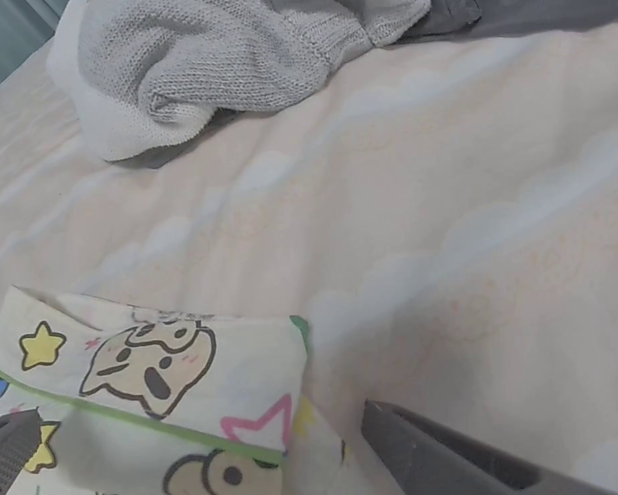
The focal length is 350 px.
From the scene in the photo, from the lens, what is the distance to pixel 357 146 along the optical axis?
5.75 inches

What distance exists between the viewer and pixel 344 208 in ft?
0.435

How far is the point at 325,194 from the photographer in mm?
138

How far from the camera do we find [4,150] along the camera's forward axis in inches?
12.93

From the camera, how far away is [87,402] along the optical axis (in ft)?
0.292

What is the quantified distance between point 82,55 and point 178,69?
0.069 metres

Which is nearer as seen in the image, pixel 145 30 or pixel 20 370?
pixel 20 370

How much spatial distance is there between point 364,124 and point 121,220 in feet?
0.437

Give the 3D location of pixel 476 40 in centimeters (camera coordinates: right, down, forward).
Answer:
(9.1, -10.0, 16.1)

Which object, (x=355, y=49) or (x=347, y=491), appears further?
(x=355, y=49)

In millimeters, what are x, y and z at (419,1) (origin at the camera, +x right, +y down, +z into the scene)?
(62, -117, 153)

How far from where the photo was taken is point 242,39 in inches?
6.09

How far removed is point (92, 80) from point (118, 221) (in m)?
0.081

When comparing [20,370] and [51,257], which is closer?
[20,370]

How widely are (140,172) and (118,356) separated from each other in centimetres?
12.2

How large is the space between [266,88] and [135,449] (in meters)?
0.163

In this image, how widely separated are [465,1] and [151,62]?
16.6cm

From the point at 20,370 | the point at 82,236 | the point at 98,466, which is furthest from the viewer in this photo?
the point at 82,236

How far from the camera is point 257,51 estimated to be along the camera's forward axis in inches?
6.21

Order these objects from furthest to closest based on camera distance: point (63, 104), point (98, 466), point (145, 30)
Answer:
point (63, 104)
point (145, 30)
point (98, 466)

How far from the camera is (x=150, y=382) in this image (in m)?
0.094

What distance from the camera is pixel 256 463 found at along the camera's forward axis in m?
0.081

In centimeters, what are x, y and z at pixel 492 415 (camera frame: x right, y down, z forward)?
(5.1, 4.3, 8.7)
